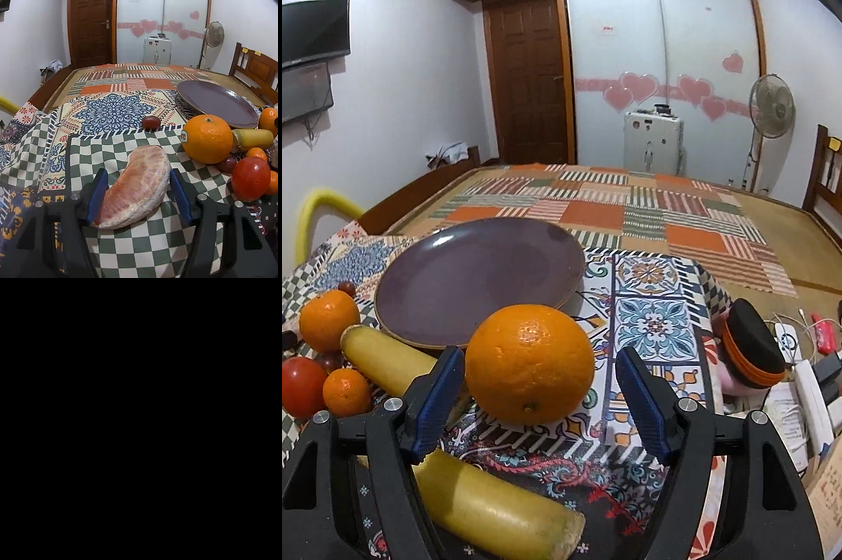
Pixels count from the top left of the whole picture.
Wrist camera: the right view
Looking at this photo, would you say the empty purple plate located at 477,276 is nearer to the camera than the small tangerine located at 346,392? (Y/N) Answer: N
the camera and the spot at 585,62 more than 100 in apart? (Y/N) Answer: N
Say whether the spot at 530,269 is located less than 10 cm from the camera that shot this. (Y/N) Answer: N
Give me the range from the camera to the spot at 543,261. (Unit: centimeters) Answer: 24.9 cm
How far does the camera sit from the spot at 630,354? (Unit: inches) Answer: 3.9 in
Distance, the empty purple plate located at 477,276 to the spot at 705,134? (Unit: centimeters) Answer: 205.9 cm
